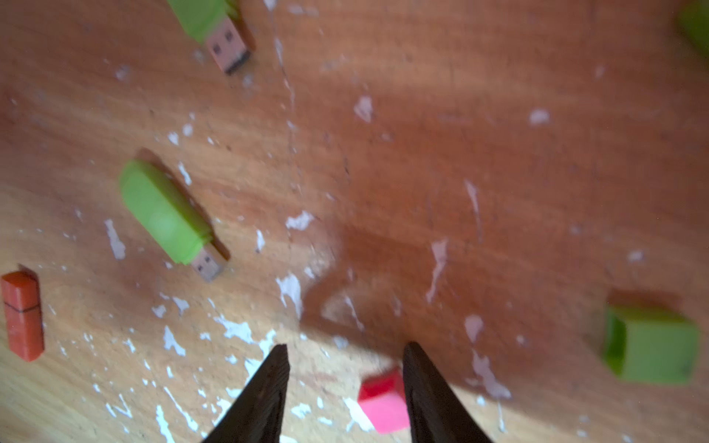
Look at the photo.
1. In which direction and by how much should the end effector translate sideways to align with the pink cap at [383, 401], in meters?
0.014 m to the right.
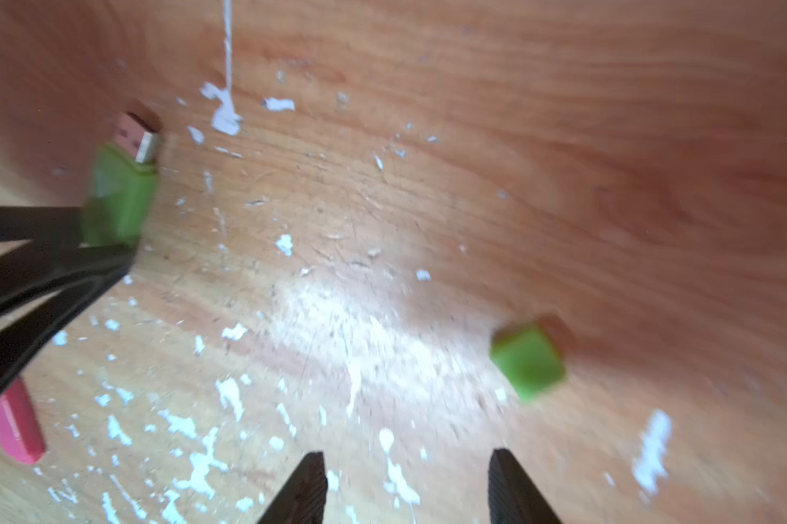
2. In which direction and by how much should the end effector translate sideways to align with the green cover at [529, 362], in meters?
0.036 m to the right.
